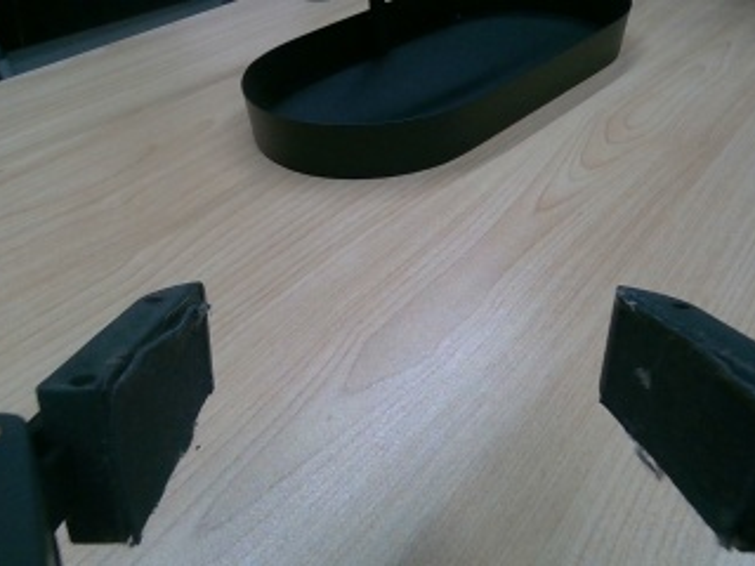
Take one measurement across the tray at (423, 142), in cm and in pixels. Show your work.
Real span ≈ 19.7 cm
Opposite edges: (241, 89), (567, 89)
Span in the image = 567 − 241 = 326 px
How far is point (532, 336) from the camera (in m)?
0.181
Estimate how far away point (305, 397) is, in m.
0.172
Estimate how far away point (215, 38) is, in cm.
47.2
